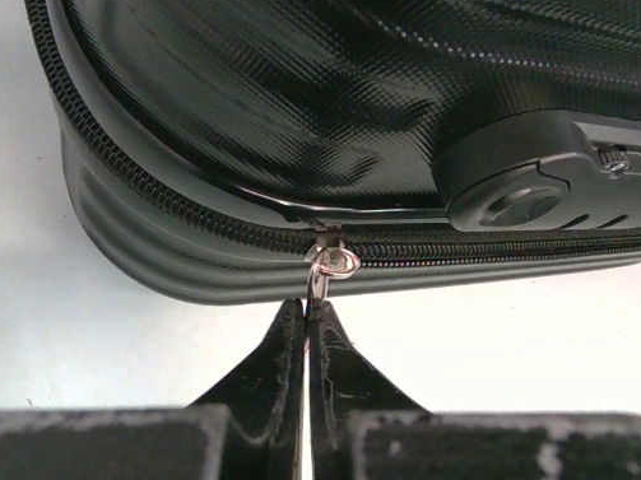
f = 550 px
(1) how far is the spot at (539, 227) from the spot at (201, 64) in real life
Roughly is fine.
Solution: 8 centimetres
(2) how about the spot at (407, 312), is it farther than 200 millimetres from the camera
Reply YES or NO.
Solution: YES
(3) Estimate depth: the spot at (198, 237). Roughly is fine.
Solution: 12 centimetres
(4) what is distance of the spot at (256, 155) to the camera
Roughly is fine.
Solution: 10 centimetres
